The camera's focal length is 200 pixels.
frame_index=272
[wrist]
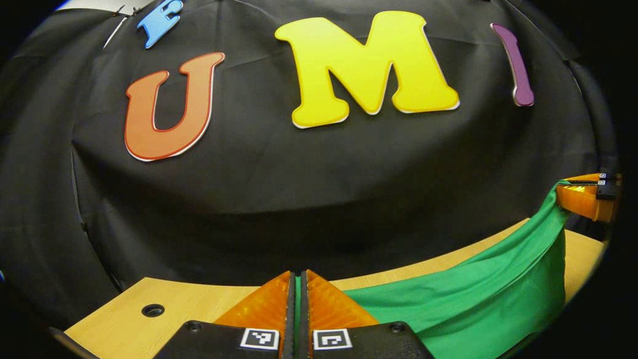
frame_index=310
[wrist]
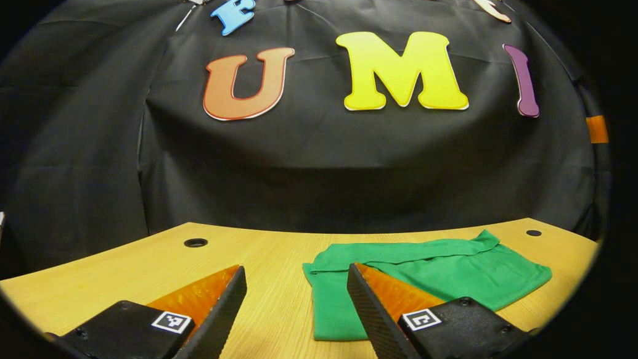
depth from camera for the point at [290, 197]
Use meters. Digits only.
0.494
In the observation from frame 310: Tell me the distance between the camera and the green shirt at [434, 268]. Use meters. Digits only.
0.239
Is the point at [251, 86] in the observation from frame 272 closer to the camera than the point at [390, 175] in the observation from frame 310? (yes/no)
yes
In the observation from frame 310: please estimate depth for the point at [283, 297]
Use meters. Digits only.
0.207
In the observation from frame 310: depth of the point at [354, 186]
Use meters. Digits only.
0.465
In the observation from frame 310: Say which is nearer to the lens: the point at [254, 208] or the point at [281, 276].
point at [281, 276]
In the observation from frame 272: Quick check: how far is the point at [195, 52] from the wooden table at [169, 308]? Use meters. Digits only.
0.654
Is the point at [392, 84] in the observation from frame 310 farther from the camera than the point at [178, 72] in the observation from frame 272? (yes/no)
yes
